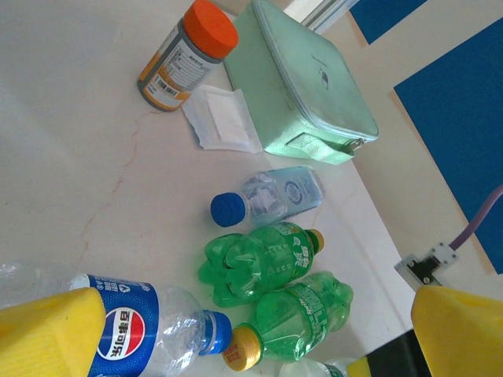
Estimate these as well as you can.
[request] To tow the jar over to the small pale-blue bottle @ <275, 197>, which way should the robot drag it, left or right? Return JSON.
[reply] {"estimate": "right"}
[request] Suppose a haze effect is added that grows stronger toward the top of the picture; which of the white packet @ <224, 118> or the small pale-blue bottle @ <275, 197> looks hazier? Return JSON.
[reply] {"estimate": "the white packet"}
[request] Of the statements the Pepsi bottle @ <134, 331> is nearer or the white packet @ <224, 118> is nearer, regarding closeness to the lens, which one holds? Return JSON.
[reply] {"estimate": "the Pepsi bottle is nearer"}
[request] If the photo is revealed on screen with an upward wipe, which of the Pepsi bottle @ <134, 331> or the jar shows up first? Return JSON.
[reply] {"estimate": "the Pepsi bottle"}
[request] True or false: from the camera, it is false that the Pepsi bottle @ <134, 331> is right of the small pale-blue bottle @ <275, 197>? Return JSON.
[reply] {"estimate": "true"}
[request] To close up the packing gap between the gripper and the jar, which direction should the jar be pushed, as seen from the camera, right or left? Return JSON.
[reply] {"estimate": "right"}
